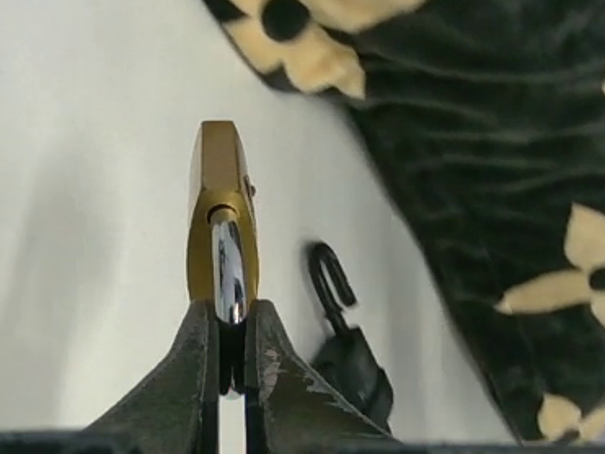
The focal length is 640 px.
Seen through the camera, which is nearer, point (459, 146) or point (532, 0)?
point (532, 0)

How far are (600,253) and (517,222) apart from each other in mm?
79

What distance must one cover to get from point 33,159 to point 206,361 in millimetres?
147

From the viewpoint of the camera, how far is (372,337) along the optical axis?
43.0 centimetres

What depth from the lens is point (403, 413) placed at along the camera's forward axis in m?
0.448

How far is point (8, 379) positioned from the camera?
0.194 meters

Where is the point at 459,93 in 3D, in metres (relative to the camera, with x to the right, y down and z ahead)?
(0.095, -0.081, 0.400)

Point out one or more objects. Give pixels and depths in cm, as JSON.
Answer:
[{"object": "padlock", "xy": [220, 208], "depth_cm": 14.6}]

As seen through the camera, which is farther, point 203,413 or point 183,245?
point 183,245

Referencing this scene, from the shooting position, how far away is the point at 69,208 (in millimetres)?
230

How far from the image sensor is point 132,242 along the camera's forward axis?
10.02 inches

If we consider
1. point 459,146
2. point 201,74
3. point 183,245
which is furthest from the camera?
point 459,146

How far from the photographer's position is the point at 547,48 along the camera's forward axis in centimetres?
38.0

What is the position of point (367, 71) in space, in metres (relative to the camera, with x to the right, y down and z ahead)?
(0.039, -0.094, 0.390)

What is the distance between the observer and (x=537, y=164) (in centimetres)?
45.5

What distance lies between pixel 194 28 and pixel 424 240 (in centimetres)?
28.5

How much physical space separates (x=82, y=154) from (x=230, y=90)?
0.391ft

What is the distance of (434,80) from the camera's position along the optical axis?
390 mm
